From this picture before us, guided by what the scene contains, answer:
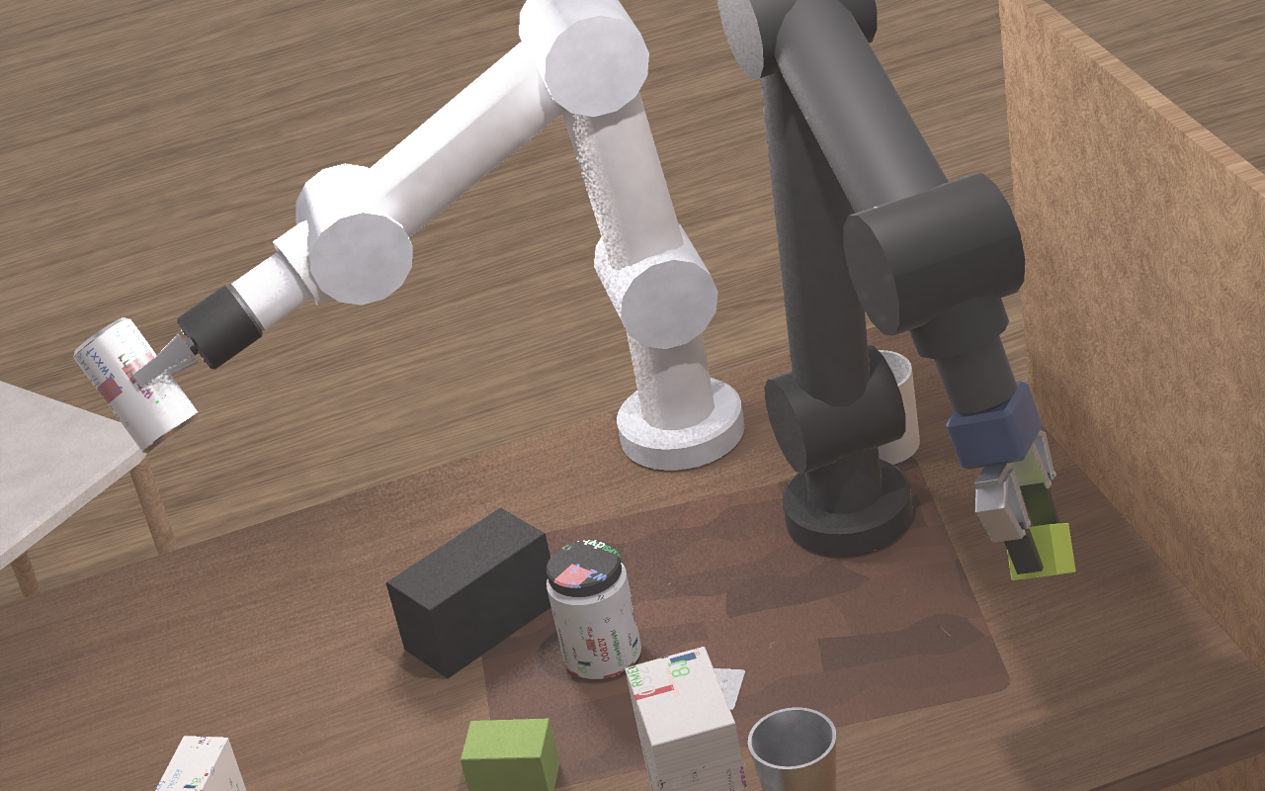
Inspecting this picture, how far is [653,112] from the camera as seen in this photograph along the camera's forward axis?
4624mm

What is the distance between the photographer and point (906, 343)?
8.392 feet

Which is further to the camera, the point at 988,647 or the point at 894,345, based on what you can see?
the point at 894,345

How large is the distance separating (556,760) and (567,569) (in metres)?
0.176

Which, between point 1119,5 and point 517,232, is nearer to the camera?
point 517,232

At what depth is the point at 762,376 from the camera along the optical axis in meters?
2.550

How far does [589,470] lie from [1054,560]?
0.740 metres

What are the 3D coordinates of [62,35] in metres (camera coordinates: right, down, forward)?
(-1.323, -0.837, 5.414)

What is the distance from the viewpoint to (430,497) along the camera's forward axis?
2.461 metres

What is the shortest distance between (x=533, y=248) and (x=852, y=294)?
2.171 m

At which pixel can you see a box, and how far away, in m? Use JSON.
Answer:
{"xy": [471, 592], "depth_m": 2.195}

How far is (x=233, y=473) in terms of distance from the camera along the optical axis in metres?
3.808

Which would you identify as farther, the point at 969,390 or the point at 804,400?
the point at 804,400

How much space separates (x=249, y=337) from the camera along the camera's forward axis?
228.3 centimetres

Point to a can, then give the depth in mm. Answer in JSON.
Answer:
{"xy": [130, 401], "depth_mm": 2250}

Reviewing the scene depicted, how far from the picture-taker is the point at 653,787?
195.2 centimetres

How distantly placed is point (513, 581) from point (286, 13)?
10.916 feet

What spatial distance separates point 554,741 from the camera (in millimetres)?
2118

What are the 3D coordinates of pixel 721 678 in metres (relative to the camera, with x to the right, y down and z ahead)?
(0.083, 0.261, 2.150)
